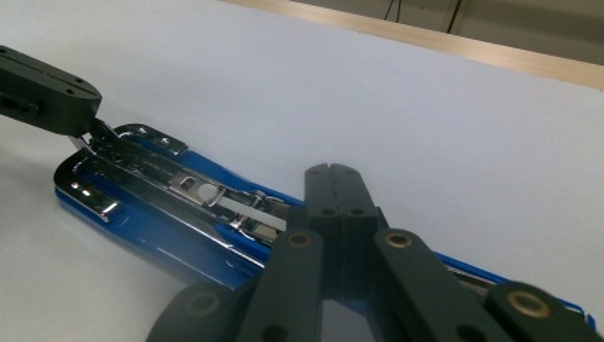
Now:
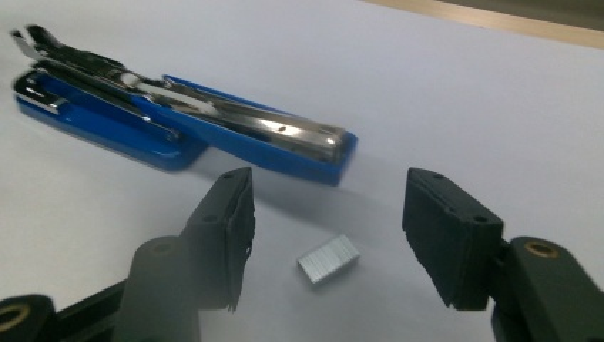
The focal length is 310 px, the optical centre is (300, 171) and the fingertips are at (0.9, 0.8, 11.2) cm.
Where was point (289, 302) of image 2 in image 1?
out of view
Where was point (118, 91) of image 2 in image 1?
[194, 209]
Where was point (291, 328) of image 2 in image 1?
out of view
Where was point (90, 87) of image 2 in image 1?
[154, 197]
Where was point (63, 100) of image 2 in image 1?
[112, 201]
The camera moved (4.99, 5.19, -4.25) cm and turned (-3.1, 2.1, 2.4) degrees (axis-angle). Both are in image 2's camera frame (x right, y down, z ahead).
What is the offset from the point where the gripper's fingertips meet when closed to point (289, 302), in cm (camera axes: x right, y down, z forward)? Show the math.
In image 1: out of view, so can't triangulate
Depth by eye ≈ 12.4 cm
Right of the camera = (x − centre x) × depth ÷ focal length = (289 − 300) × 12.4 ÷ 310 = -0.4 cm
Down from the camera = (y − centre y) × depth ÷ focal length = (302 − 171) × 12.4 ÷ 310 = 5.2 cm
From the fingertips = (right, down, depth) − fingertips = (-0.4, 5.2, 12.4) − (0.9, 0.8, 11.2) = (-1.3, 4.4, 1.2) cm
If I closed now, would that point be between the fingertips? no
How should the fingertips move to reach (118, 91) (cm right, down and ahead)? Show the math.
In image 1: (194, 209)
Lens distortion: small
Corrected for the turn = (194, 209) rotated by (3.1, -2.1, -2.4) degrees = (183, 197)
Disparity in y = 197 − 91 = 106 px
Pixels from centre = 197 − 171 = 26 px
Depth = (focal length × move down − pixels from centre × move ahead) ÷ disparity = (310 × 5.19 − 26 × (-4.25)) ÷ 106 = (1608.9 − (-110.5)) ÷ 106 = 1719.4 ÷ 106 = 16.2 cm
Right of the camera = (x − centre x) × depth ÷ focal length = (118 − 300) × 16.2 ÷ 310 = -9.5 cm
Down from the camera = (y − centre y) × depth ÷ focal length = (91 − 171) × 16.2 ÷ 310 = -4.2 cm
From the fingertips = (right, down, depth) − fingertips = (-9.5, -4.2, 16.2) − (0.9, 0.8, 11.2) = (-10.4, -5.0, 5.0) cm
If I closed now, would that point be between the fingertips? no
